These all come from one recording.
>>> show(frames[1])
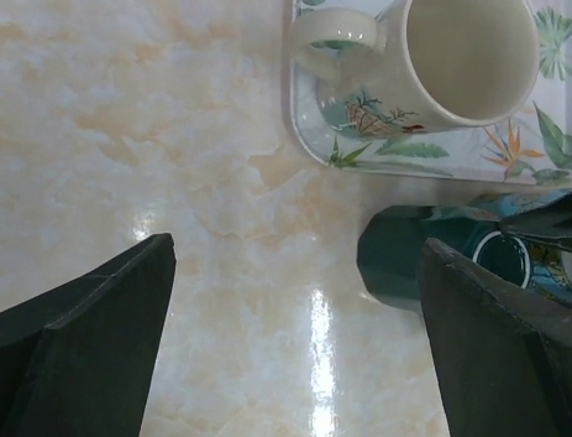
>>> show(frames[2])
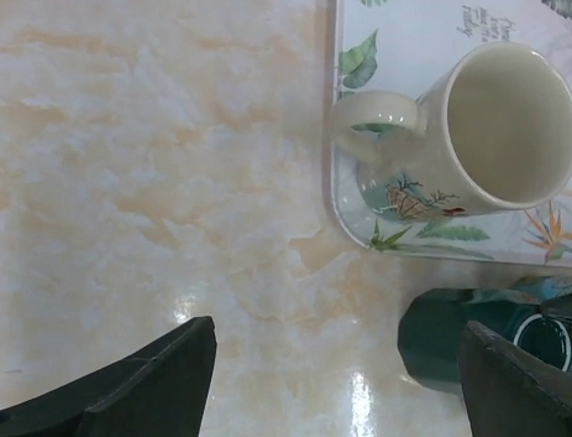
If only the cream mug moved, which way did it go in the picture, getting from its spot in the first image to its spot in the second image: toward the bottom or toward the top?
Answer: toward the bottom
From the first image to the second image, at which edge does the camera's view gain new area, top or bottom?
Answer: top
